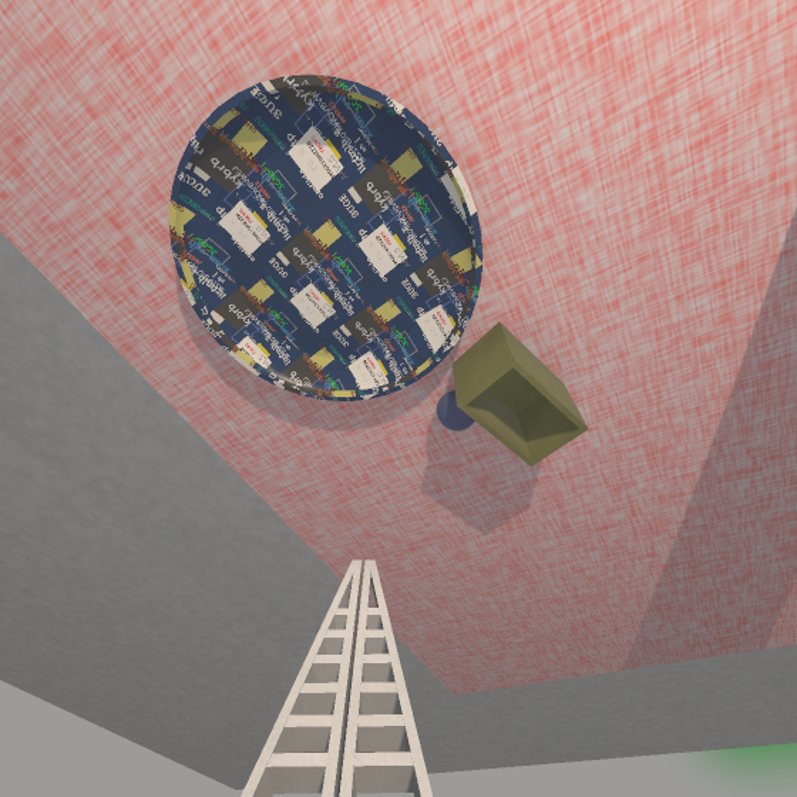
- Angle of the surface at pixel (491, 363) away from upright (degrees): 0°
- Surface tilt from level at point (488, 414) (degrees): 89°
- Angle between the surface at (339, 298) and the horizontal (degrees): 0°
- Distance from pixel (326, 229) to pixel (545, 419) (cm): 25cm
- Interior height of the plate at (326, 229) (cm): 2cm
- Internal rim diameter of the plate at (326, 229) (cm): 23cm
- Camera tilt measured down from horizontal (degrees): 57°
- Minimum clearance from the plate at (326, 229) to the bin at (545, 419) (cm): 2cm
